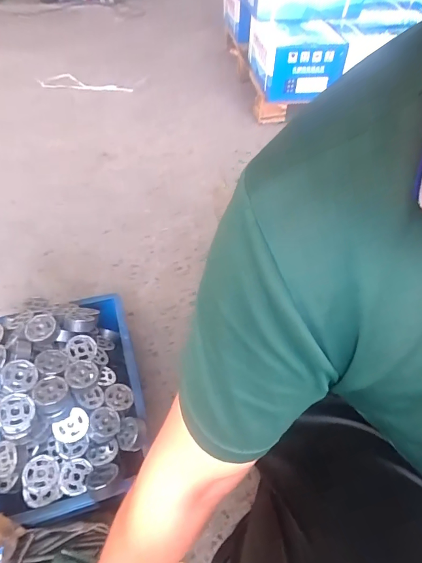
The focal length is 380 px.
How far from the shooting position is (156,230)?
1.211 m

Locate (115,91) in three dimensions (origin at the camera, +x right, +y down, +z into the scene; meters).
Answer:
(-0.445, -0.883, 1.775)

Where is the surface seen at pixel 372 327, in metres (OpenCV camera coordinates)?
(0.087, 0.025, 0.206)

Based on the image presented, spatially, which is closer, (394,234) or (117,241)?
(394,234)

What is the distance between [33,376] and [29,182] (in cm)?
95.6

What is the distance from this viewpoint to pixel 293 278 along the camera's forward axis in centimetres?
20.1

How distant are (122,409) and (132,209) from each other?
801 mm

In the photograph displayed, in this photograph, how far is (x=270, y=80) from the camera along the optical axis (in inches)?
57.11

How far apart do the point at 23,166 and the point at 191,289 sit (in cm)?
82.1

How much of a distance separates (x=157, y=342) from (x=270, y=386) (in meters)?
0.712

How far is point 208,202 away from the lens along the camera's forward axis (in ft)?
4.248

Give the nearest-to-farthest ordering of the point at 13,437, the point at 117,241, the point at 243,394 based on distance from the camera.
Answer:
the point at 243,394, the point at 13,437, the point at 117,241

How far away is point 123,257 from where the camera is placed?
3.715 ft

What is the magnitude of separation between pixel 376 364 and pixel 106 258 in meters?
0.994

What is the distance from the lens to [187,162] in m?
1.487

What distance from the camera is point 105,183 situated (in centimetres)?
140.1

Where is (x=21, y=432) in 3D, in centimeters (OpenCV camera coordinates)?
(-27.8, 22.1, 55.8)

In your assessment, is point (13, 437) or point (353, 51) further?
point (353, 51)

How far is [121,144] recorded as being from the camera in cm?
153.5

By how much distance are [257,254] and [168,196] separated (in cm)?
116.5

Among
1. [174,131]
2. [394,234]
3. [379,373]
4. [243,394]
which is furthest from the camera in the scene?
[174,131]

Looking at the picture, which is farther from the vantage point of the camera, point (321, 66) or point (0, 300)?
point (321, 66)

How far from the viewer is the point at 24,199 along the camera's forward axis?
1296 mm
